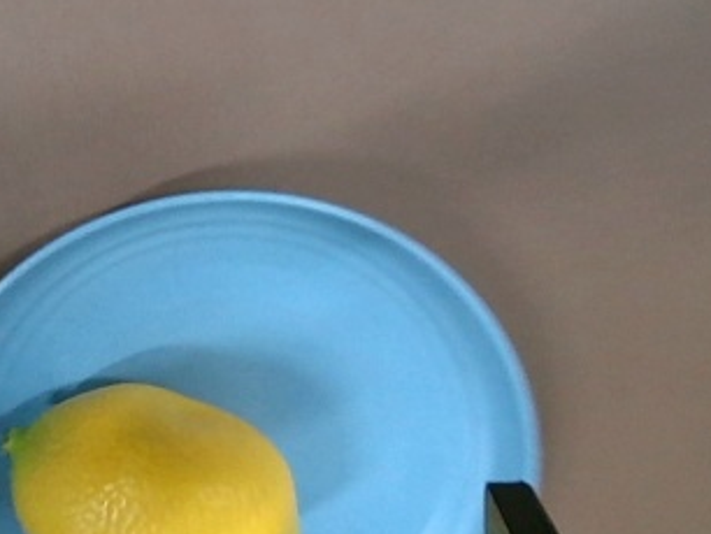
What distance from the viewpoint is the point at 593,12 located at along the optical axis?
0.967ft

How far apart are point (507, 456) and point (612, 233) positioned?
8.5 cm

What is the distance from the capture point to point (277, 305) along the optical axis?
300 millimetres

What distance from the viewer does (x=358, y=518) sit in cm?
32.8

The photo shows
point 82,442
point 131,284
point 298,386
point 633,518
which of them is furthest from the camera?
point 633,518

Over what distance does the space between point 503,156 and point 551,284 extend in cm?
5.0

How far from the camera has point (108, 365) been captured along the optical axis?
0.297 meters

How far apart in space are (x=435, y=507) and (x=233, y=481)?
0.090m

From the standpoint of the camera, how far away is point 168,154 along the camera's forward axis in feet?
0.943

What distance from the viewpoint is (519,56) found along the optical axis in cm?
29.5

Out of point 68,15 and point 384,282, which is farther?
point 384,282

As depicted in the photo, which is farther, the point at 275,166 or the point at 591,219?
the point at 591,219

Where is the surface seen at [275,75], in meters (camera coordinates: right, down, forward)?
(-0.026, -0.062, 0.285)

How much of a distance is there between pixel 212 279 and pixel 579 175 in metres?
0.129

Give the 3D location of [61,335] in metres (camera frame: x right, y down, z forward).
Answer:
(-0.096, 0.022, 0.291)

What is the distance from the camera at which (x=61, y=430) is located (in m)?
0.268

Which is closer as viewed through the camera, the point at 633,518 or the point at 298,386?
the point at 298,386

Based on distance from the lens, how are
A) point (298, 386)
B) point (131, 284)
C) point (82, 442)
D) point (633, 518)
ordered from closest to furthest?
1. point (82, 442)
2. point (131, 284)
3. point (298, 386)
4. point (633, 518)

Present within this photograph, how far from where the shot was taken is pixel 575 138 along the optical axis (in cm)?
30.8

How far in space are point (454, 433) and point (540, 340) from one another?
0.045 m

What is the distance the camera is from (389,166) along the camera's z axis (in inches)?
11.84

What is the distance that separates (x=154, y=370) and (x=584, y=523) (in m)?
0.173

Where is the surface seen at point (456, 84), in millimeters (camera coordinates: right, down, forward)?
(33, -60, 295)
